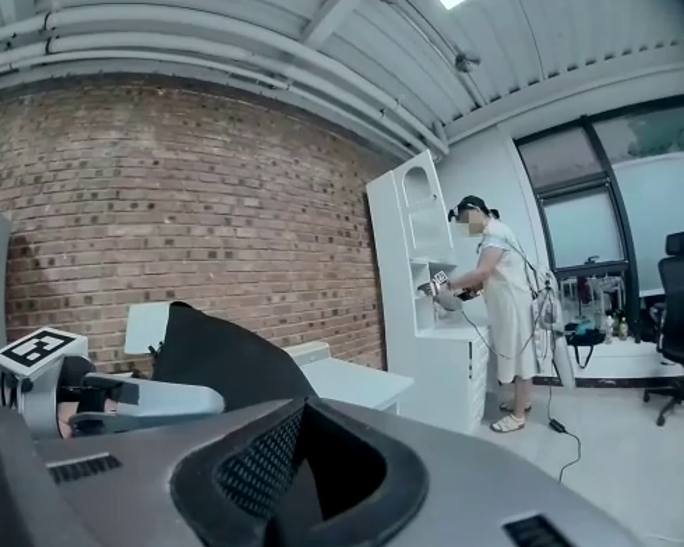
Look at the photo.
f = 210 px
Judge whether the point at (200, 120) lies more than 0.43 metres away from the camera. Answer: yes
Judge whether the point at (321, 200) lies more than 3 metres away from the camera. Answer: no
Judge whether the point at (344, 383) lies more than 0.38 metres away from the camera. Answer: yes
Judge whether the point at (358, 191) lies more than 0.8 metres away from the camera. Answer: yes
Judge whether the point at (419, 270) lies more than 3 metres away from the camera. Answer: no
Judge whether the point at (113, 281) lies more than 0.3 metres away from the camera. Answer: yes
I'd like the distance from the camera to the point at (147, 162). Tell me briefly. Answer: In this image, the depth of the point at (147, 162) is roughly 0.723 metres.
